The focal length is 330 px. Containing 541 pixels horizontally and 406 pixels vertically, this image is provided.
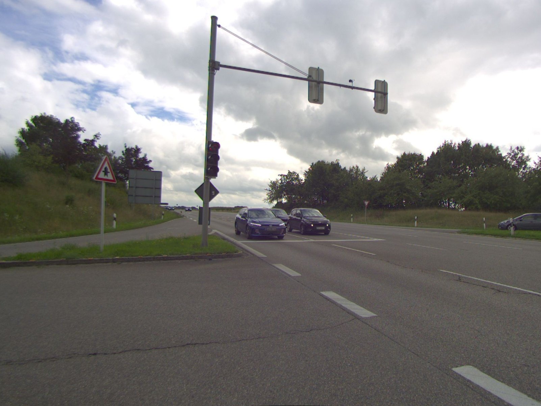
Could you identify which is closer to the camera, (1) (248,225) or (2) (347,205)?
(1) (248,225)

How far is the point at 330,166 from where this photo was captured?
65.0 metres

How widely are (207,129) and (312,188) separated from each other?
5254cm

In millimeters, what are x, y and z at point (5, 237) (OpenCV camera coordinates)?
(-11342, 1416, 15177)

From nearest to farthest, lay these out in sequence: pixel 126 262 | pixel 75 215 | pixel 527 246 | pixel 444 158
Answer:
pixel 126 262
pixel 527 246
pixel 75 215
pixel 444 158

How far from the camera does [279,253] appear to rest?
10.4 m

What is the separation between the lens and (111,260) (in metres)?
9.50

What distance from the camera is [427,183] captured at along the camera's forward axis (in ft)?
187

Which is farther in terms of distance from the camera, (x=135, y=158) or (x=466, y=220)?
(x=135, y=158)

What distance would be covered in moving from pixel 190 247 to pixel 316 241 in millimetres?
5879

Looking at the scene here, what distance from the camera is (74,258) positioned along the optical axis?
9.11 meters

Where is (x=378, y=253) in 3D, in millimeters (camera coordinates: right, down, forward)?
(3503, 1577, 10547)

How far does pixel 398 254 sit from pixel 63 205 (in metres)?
24.1

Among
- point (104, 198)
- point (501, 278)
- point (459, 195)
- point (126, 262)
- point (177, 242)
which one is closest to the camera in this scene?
point (501, 278)

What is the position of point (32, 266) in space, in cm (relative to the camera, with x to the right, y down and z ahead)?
(-554, 144, 822)

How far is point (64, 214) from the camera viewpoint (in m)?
24.3

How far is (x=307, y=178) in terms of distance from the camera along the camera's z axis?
64233 mm

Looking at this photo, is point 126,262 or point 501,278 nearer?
point 501,278

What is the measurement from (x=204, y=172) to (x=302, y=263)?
462 cm

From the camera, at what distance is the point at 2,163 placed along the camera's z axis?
23756mm

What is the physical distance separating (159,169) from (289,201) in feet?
123

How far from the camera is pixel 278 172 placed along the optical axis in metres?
76.6

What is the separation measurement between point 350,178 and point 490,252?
57497 millimetres
